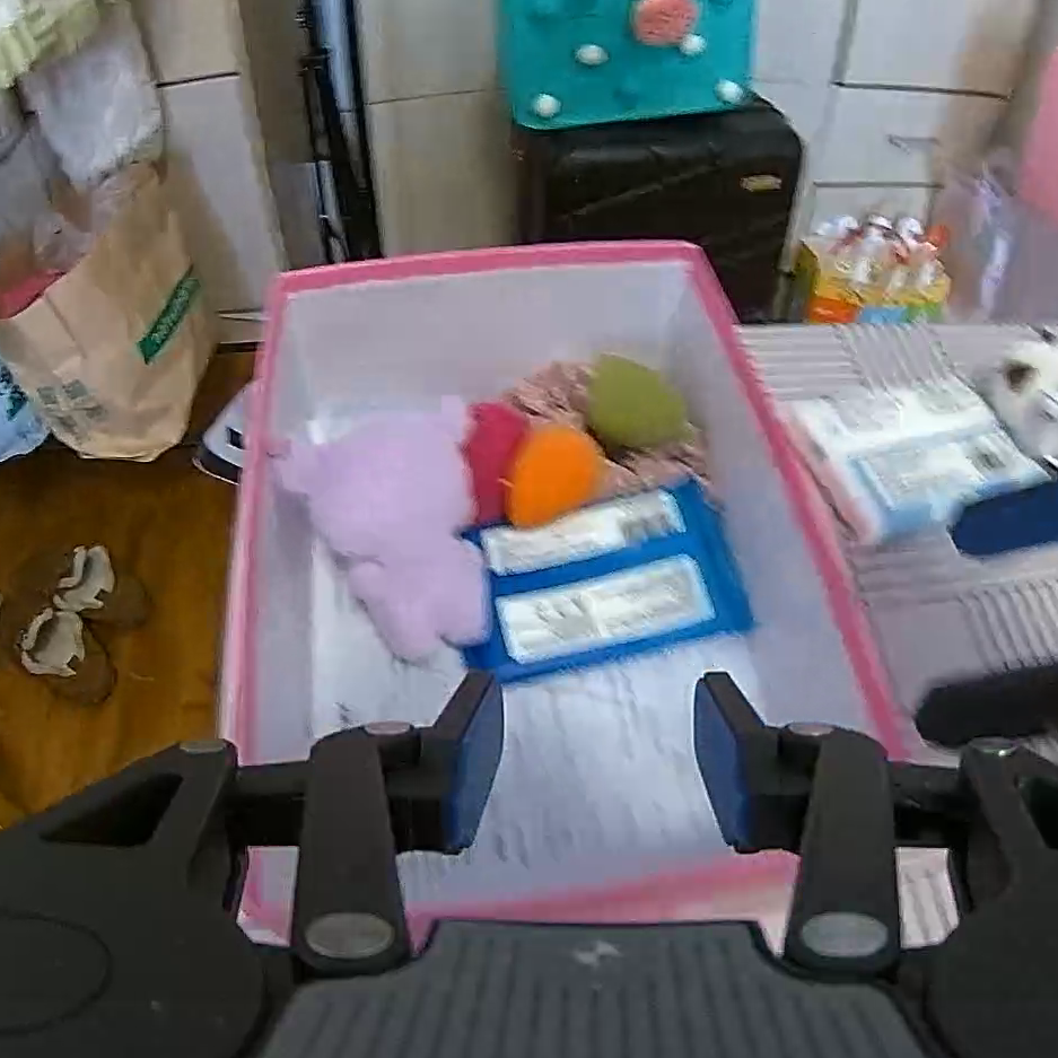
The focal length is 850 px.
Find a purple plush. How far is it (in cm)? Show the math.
Position in the image: (395, 512)
Edge pixels: (368, 413), (402, 658)
Apparent size = sqrt((402 - 368)**2 + (658 - 413)**2) = 247 px
True size ~ 10.6 cm
Depth = focal length * true size / apparent size = 850 * 10.6 / 247 = 36.5 cm
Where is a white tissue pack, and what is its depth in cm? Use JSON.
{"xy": [909, 455], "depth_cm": 43.8}
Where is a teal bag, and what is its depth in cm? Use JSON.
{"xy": [627, 32], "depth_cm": 84.2}
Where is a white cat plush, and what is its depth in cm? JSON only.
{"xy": [1056, 399], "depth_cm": 42.6}
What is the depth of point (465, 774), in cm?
11.5
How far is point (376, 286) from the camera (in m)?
0.381
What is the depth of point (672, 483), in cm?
40.8
